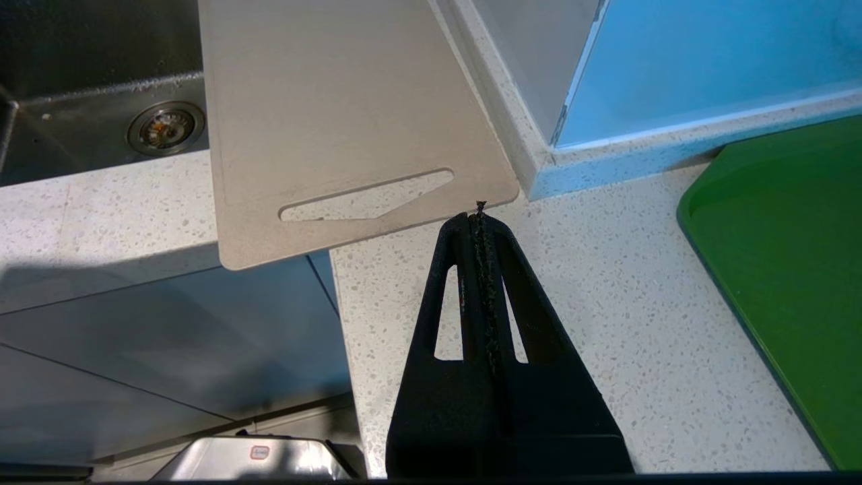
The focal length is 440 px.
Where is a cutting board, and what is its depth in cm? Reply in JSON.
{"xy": [337, 100], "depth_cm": 43.9}
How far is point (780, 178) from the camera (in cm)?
40.9
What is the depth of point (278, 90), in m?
0.45
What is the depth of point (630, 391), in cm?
30.9
